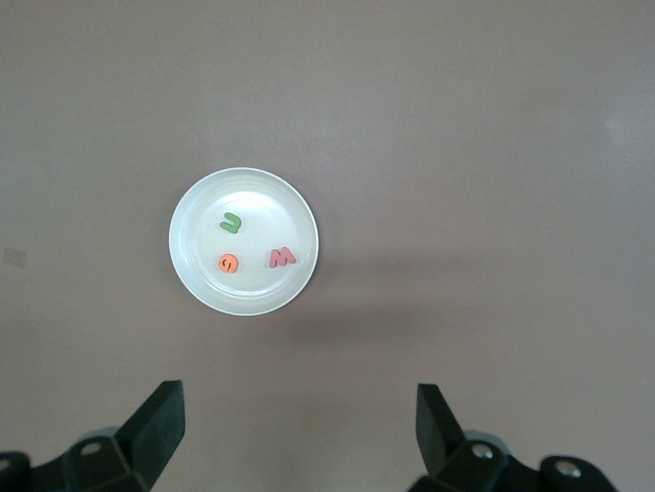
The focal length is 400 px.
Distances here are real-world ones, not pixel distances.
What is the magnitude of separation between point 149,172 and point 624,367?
2.422ft

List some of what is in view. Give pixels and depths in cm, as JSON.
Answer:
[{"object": "beige plate", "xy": [256, 194], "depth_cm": 53.8}]

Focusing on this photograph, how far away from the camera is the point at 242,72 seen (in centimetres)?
52.1

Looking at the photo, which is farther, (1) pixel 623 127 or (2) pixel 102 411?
(2) pixel 102 411

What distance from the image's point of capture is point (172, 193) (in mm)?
541

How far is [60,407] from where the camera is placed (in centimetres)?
58.0

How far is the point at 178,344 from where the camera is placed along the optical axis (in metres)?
0.57

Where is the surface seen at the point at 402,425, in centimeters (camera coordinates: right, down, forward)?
(10.8, 26.6, 58.8)

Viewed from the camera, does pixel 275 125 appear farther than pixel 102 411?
No

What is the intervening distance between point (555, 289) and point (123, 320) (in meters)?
0.62

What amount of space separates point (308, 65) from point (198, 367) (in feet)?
1.48

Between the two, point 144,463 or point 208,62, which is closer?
point 144,463

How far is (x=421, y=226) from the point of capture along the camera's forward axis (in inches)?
21.70

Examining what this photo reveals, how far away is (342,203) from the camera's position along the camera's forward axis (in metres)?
0.55

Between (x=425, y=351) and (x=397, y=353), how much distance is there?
4.0cm

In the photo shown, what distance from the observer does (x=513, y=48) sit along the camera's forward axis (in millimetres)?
521

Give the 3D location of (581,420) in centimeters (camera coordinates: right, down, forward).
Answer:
(37.8, 26.0, 58.9)

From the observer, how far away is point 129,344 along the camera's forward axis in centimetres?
56.9
